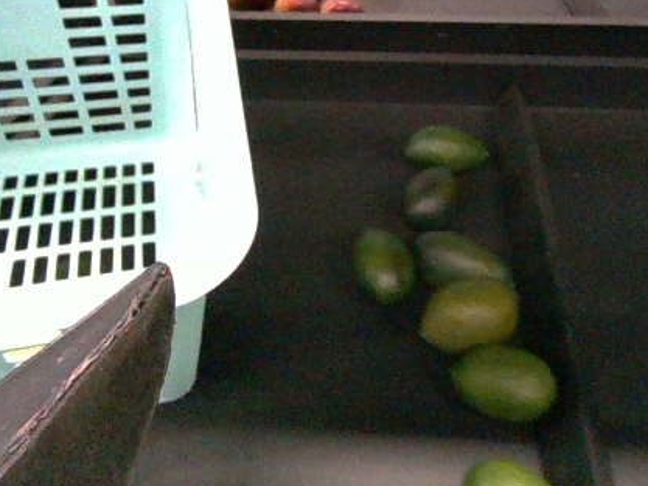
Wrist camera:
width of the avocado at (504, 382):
55 millimetres
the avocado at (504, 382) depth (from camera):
468 millimetres
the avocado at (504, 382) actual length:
79 millimetres
